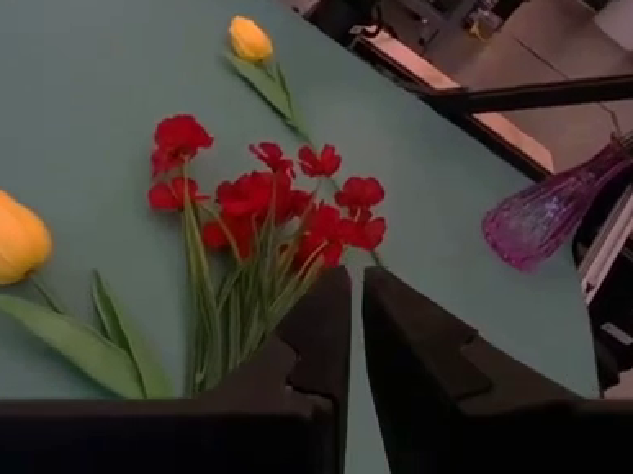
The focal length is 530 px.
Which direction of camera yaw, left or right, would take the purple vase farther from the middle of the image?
left

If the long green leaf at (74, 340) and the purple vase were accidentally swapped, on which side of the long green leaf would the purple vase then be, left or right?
left

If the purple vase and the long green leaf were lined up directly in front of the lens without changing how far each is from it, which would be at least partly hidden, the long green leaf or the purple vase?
the purple vase

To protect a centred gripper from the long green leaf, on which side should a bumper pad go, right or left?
left

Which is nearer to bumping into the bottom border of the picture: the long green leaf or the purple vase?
the long green leaf

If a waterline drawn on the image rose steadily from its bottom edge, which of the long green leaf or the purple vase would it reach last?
the purple vase

